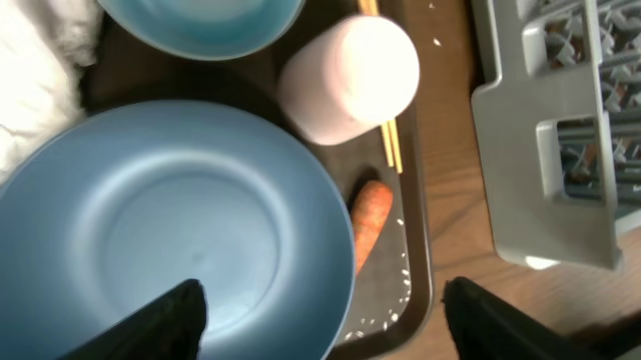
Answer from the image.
Compute the x-y correction (gripper frame, no approach) needed to point the gripper at the black tray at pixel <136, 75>. 4.7 inches to the left, 1.6 inches up
Estimate the left/right move needed to align the gripper with the light blue bowl at pixel <198, 29>. 3.2 inches to the left
How far back from the lens is the black tray? 8.2 inches
How far ahead of your fingertips is the light blue bowl at pixel <198, 29>, counting only the way the gripper faces? 6.4 inches
In the wrist-mounted camera's picture, how far above or below the tool's aim does the light blue bowl at pixel <198, 29> appear? 2.7 inches up
